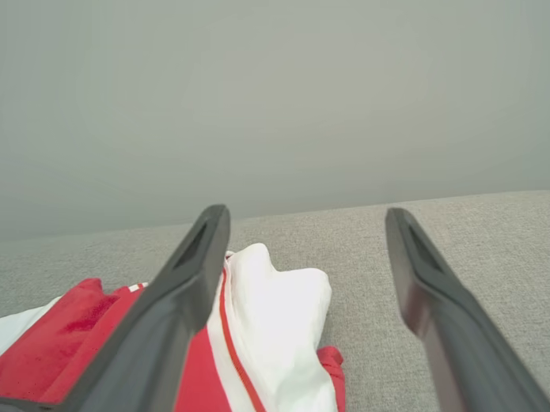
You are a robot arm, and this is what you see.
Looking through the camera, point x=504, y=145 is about 60.9 cm away.
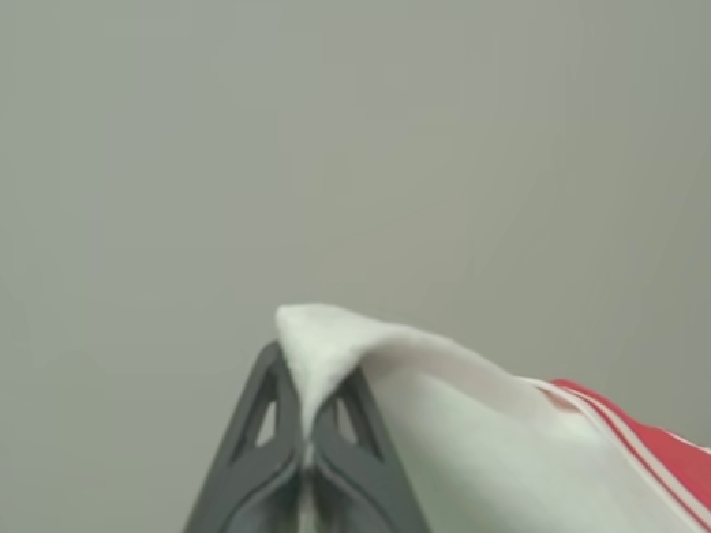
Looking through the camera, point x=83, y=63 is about 36.4 cm away.
